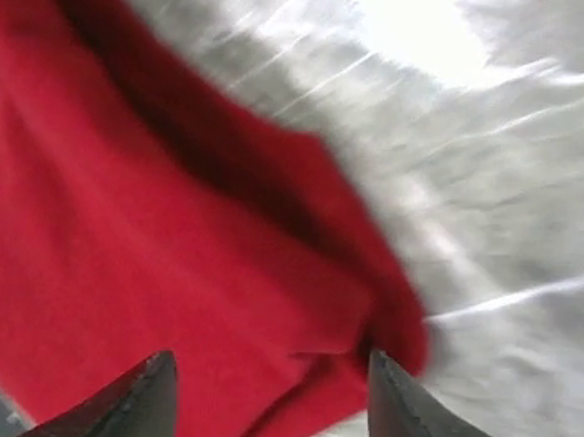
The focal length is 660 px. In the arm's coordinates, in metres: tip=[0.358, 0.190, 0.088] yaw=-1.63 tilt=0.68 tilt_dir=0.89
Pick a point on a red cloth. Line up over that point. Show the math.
Red cloth: pixel (0, 157)
Going straight down, the gripper lands at: (406, 253)
Error right in the image ≈ -0.153 m
Error up in the image ≈ 0.013 m
Image right, in the arm's axes = (cos(yaw), sin(yaw)) = (cos(-1.63), sin(-1.63)) = (-0.059, -0.998)
Image up, in the arm's axes = (-sin(yaw), cos(yaw)) = (0.998, -0.059)
Move = error right · image right + error up · image up = -0.153 · (-0.059, -0.998) + 0.013 · (0.998, -0.059) = (0.022, 0.152) m
Target = tip + move = (0.358, 0.190) + (0.022, 0.152) = (0.380, 0.342) m
Length of the move = √(0.022² + 0.152²) = 0.154 m
Lined up already (within 0.02 m)? 0.154 ≥ 0.02, so no
